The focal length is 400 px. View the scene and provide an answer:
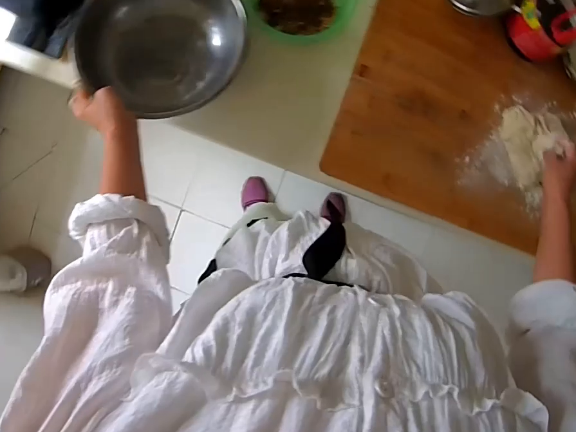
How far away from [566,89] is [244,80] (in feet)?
2.16

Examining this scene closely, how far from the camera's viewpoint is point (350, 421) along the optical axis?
18.9 centimetres

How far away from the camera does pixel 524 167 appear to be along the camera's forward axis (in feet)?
2.09

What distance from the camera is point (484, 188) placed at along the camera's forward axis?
653mm

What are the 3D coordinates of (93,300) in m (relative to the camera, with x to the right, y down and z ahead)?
(-0.168, 0.079, 0.313)

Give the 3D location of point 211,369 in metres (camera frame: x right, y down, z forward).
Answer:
(-0.041, 0.087, 0.209)

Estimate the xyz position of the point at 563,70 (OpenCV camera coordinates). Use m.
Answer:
(0.577, -0.274, 0.630)

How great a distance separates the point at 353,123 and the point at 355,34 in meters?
0.16

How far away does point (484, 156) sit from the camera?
64.3 cm

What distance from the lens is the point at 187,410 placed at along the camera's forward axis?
7.46 inches

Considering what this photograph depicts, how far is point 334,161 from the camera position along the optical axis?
0.65 meters

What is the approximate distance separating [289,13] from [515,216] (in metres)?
0.56

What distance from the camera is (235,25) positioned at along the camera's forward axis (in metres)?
0.63

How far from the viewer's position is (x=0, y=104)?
132.4cm

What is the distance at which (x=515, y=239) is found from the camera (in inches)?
26.64
